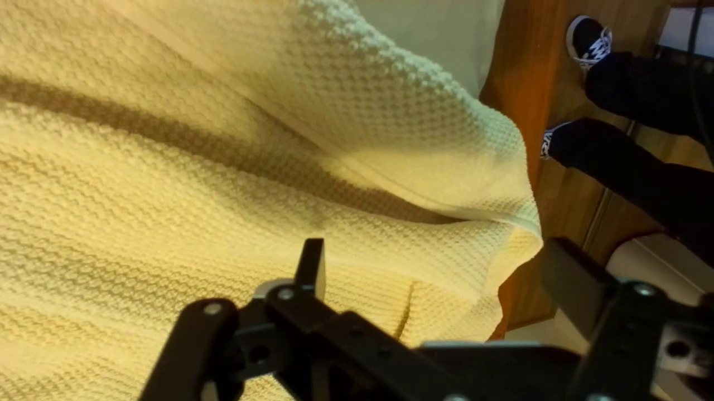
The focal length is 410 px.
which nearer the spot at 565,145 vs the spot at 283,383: The spot at 283,383
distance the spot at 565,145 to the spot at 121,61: 136.0 centimetres
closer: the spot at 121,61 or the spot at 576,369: The spot at 576,369
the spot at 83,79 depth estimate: 14.5 centimetres
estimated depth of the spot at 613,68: 115.3 centimetres
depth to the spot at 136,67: 15.0 centimetres
